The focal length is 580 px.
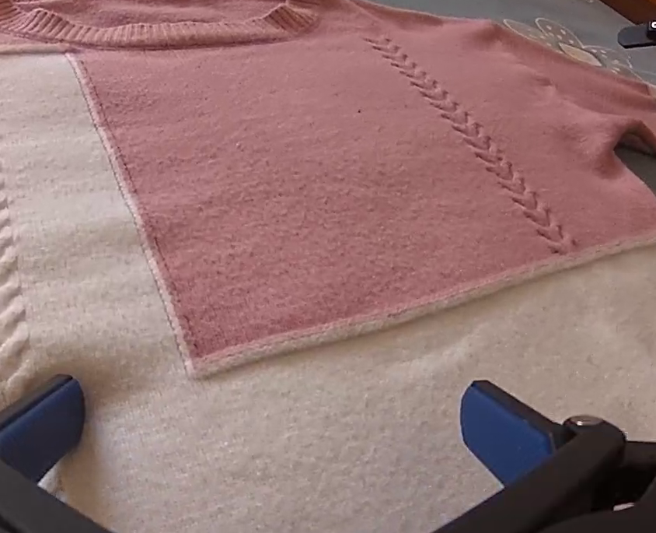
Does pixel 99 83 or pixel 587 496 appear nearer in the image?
pixel 587 496

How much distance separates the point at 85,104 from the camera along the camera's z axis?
0.229m

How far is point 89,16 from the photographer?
289 mm

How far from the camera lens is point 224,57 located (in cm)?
28.1

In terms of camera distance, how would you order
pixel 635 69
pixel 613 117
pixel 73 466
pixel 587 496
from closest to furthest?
pixel 587 496
pixel 73 466
pixel 613 117
pixel 635 69

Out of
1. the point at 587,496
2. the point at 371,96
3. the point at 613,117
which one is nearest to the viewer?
the point at 587,496

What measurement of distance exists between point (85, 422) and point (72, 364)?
19 millimetres

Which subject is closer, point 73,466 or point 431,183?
point 73,466

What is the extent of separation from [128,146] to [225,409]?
12.1 centimetres

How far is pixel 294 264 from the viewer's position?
19.4 cm

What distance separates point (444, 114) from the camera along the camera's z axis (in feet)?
0.967

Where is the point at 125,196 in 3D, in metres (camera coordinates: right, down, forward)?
(-0.072, -0.025, 0.197)

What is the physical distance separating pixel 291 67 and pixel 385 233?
4.93 inches

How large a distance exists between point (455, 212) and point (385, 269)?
0.180 ft

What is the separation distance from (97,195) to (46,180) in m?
0.021

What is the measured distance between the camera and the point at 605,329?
21.9 cm

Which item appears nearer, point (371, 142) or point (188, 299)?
point (188, 299)

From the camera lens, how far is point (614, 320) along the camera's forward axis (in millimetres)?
224

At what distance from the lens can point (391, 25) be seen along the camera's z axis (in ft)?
1.244

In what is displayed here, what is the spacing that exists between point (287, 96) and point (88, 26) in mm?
121

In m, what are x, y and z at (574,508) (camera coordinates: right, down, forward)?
(0.038, 0.037, 0.077)

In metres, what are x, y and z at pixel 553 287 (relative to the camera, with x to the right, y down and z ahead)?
(0.093, 0.009, 0.226)

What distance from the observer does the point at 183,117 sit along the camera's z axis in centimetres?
23.8
